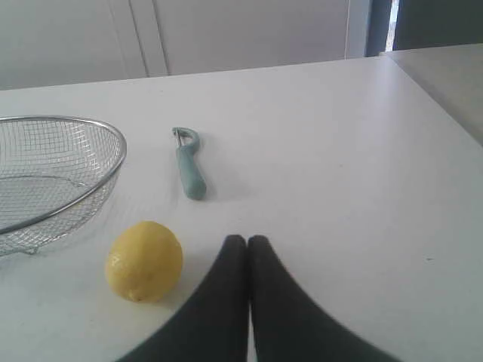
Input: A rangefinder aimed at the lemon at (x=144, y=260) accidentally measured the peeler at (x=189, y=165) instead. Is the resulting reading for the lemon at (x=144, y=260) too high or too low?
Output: too high
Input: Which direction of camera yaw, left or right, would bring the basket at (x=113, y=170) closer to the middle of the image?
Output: left
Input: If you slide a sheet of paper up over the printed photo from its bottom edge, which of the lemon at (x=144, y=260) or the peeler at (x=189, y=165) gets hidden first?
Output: the lemon
